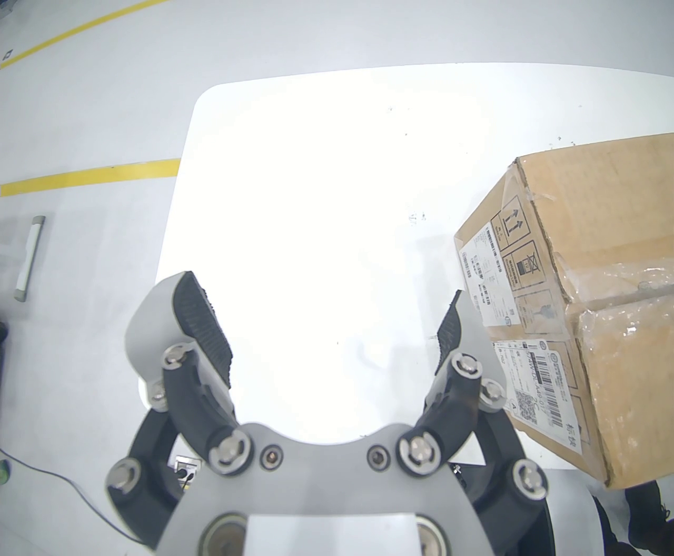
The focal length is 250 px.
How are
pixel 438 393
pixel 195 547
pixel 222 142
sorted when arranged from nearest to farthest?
pixel 195 547 < pixel 438 393 < pixel 222 142

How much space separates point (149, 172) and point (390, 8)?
4.946ft

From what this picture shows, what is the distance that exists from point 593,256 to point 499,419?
169 millimetres

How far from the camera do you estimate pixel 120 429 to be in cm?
100.4

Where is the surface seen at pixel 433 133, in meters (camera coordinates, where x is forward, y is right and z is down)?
(0.375, 0.160, -0.225)

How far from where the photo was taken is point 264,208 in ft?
1.303

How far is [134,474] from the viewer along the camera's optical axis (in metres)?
0.064

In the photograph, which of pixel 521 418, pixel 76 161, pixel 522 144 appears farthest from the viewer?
pixel 76 161

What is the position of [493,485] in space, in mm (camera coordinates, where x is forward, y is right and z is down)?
(64, 45, 56)

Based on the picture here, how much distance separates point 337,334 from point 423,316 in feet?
0.383

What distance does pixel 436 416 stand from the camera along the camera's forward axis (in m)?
0.068

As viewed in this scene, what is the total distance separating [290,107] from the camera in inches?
16.73

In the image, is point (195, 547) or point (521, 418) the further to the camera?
point (521, 418)

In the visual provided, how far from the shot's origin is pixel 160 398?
0.252ft

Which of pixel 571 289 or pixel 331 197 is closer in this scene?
pixel 571 289

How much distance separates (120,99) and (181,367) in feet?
6.827

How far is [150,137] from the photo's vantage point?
127.2 cm

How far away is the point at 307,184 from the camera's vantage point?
0.393 meters

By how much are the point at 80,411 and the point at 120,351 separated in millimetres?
343

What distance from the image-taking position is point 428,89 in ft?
1.280

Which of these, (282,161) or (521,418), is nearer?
(521,418)

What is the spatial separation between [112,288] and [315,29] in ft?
5.471

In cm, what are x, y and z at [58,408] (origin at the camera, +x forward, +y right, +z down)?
(106.5, -126.7, 59.9)
